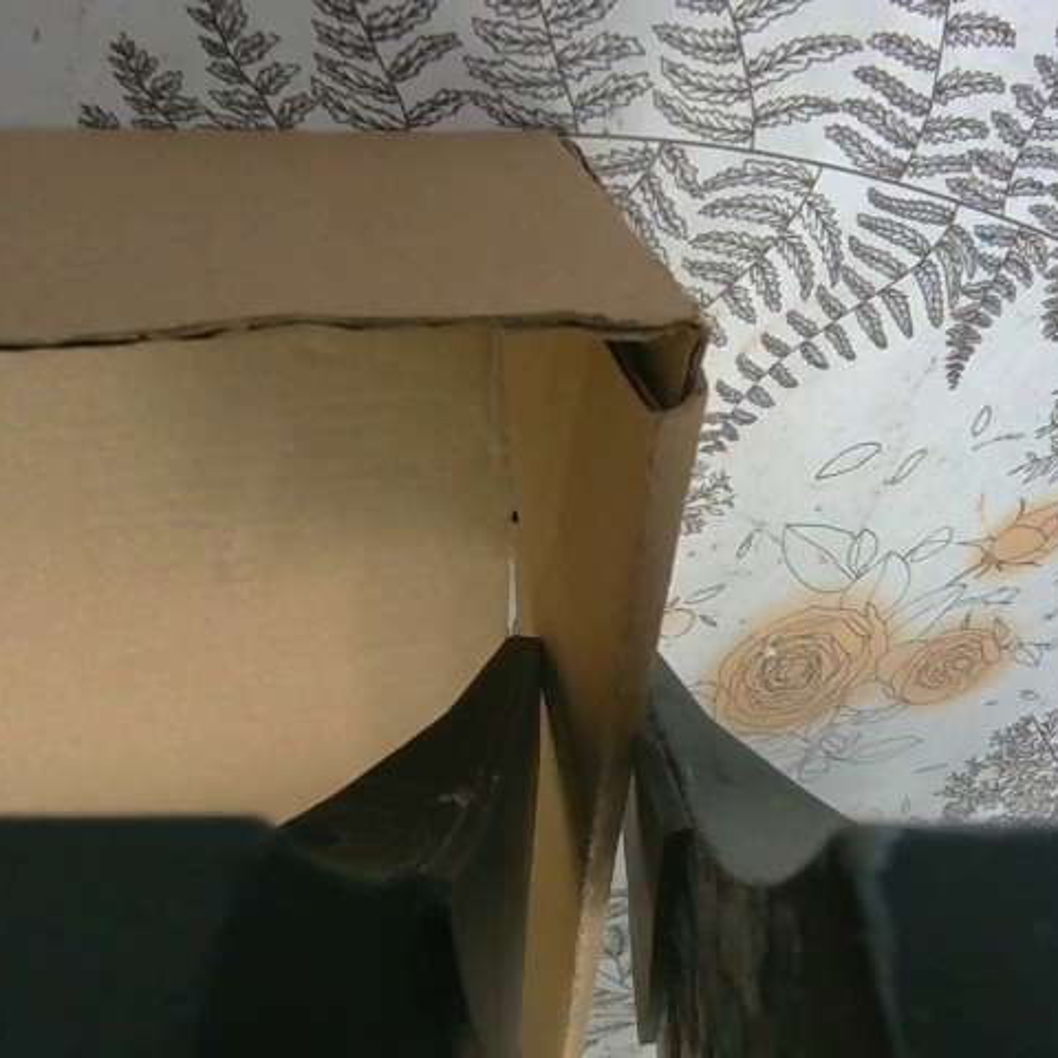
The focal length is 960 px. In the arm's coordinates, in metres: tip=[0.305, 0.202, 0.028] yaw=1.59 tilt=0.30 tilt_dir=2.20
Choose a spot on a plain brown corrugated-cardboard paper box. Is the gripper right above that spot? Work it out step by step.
Plain brown corrugated-cardboard paper box: at (117, 406)
Spot straight below the gripper: (547, 561)
Gap right in the image ≈ -0.057 m
Gap up in the image ≈ 0.043 m
Image right, in the arm's axes = (cos(yaw), sin(yaw)) = (cos(1.59), sin(1.59)) = (-0.019, 1.000)
Image up, in the arm's axes = (-sin(yaw), cos(yaw)) = (-1.000, -0.019)
Move = gap right * image right + gap up * image up = -0.057 * (-0.019, 1.000) + 0.043 * (-1.000, -0.019) = (-0.042, -0.058) m
Goal = tip + move = (0.305, 0.202) + (-0.042, -0.058) = (0.263, 0.144) m
Length of the move = sqrt((-0.042)^2 + (-0.058)^2) = 0.072 m
Lined up (within 0.02 m)? 0.072 >= 0.02, so no
